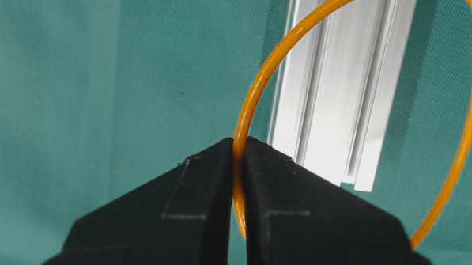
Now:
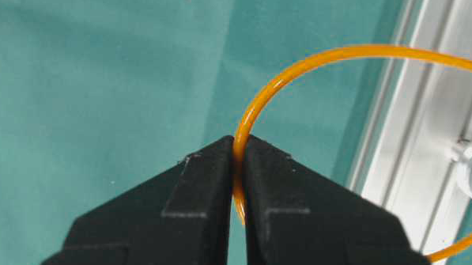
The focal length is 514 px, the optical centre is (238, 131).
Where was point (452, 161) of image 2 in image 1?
out of view
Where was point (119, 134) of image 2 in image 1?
out of view
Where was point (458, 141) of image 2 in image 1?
out of view
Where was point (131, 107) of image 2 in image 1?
out of view
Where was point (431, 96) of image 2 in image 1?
out of view
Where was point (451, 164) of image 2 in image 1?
out of view
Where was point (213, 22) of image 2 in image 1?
out of view
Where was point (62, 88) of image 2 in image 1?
out of view
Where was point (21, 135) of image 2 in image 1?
out of view
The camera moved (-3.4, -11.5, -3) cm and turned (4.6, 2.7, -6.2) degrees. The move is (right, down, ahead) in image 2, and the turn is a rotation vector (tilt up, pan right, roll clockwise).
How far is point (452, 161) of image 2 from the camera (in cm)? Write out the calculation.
Match in image 1: out of view, so can't triangulate
Depth ≈ 27.8 cm
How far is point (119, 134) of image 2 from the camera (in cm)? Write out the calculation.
Match in image 1: out of view, so can't triangulate
Depth ≈ 29.6 cm
